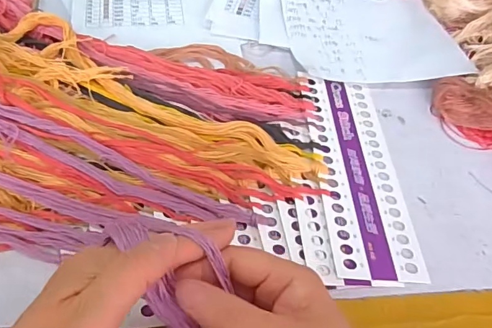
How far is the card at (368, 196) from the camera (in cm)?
43.5
